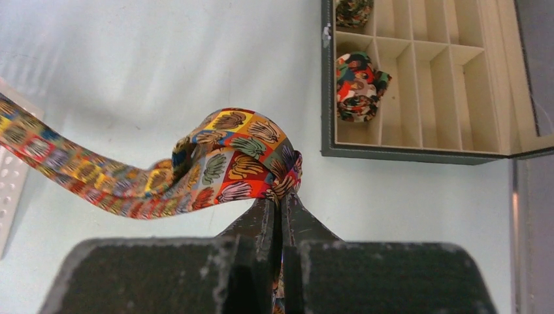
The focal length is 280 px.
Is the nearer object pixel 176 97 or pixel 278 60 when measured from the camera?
pixel 176 97

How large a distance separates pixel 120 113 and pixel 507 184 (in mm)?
572

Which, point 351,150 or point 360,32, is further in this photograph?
point 360,32

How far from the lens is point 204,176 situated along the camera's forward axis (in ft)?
0.489

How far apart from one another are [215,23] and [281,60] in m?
0.116

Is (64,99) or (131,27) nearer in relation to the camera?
(64,99)

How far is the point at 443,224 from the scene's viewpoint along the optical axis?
39.8 centimetres

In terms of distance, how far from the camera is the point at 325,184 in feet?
1.279

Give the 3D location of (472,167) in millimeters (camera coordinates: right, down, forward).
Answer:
(291, 15, 422)

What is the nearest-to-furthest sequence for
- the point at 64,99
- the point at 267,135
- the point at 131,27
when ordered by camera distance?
the point at 267,135 → the point at 64,99 → the point at 131,27

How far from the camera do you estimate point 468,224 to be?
0.402m

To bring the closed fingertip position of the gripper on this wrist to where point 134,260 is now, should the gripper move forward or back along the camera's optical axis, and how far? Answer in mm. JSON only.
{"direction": "back", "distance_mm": 117}

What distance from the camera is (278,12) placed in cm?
44.1

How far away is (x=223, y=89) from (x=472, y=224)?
1.338ft

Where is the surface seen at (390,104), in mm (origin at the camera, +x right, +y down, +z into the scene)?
(167, -79, 423)

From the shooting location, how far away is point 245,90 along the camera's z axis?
406mm

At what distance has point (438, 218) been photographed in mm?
399

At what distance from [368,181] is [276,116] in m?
0.160

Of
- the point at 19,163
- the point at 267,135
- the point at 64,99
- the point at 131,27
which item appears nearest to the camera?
the point at 267,135

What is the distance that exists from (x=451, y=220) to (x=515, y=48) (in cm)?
26.5

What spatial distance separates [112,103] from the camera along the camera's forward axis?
0.379m

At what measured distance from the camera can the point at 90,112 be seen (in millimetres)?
373

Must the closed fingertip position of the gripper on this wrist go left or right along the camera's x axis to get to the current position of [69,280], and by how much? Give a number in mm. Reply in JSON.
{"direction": "left", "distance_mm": 23}

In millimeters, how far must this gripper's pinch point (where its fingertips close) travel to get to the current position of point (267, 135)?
30

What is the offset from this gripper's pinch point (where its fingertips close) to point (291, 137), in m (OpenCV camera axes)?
(0.017, -0.046, 0.249)

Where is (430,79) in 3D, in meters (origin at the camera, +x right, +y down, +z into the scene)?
(0.239, -0.123, 0.440)

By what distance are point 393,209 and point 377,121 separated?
0.412 ft
